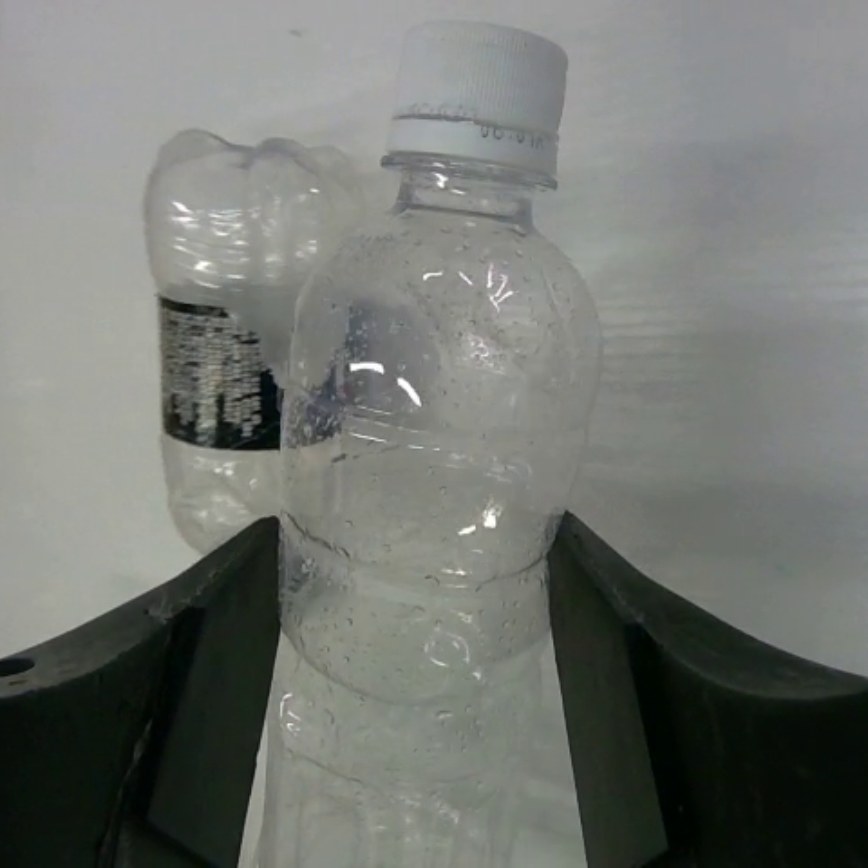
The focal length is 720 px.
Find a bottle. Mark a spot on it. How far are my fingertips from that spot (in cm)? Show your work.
Where the fingertips would meet: at (417, 531), depth ≈ 14.9 cm
Bottle: at (241, 217), depth ≈ 18.6 cm
Ahead = object depth - fingertip depth = 18.6 - 14.9 = 3.7 cm
Right of the fingertips ≈ -4.7 cm
Down from the fingertips ≈ -7.7 cm
Total distance = √(ahead² + right² + down²) = √(3.7² + (-4.7)² + (-7.7)²) = 9.8 cm
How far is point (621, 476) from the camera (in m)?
0.203
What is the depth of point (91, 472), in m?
0.315
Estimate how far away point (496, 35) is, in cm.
12.1
